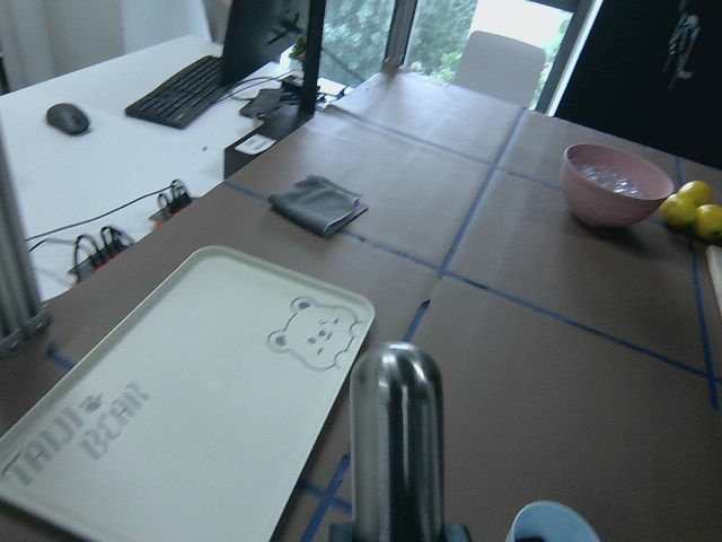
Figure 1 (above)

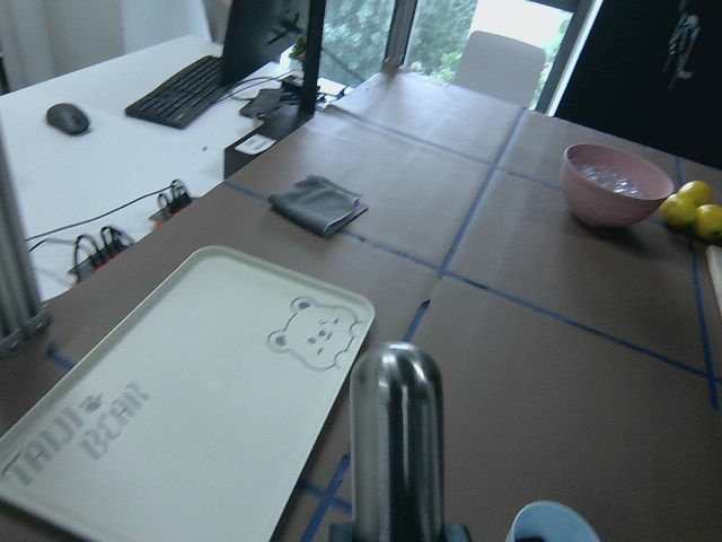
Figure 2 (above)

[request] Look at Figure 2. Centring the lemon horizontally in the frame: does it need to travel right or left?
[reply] left
